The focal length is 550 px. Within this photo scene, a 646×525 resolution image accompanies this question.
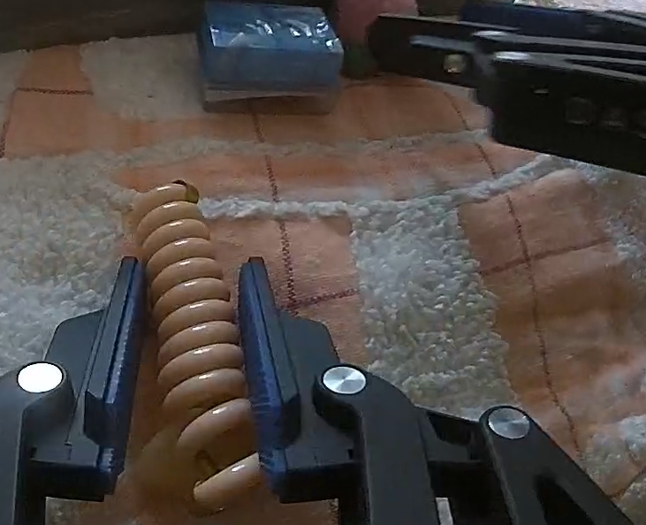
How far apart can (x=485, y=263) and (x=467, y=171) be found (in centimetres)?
3.4

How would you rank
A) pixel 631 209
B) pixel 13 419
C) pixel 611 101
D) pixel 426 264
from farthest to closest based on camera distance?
1. pixel 631 209
2. pixel 426 264
3. pixel 611 101
4. pixel 13 419

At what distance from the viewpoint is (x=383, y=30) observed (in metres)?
0.161

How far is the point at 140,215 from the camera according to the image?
0.417 ft

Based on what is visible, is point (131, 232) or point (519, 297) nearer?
point (131, 232)

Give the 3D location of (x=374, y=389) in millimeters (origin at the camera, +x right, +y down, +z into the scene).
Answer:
(8, 20, 83)

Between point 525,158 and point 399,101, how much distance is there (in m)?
0.050

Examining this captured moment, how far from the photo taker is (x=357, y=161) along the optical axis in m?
0.163

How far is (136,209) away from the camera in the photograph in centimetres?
12.9

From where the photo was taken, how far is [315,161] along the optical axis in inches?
6.24

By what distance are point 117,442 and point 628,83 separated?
114mm

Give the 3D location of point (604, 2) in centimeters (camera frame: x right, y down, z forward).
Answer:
(21.4, -16.6, 32.4)

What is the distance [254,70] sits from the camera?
15.2cm

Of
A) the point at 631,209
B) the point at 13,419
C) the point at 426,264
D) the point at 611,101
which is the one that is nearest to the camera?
the point at 13,419

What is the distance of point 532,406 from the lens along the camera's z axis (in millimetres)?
142

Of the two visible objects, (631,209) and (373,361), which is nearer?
(373,361)

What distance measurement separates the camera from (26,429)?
0.065 meters

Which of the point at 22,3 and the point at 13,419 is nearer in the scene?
the point at 13,419

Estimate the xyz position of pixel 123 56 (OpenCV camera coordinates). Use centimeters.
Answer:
(-6.5, -6.8, 16.2)

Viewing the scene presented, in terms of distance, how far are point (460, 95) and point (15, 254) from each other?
162 millimetres

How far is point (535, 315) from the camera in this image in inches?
6.05

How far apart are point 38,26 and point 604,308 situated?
0.211 m

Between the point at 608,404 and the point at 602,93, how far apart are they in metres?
0.099
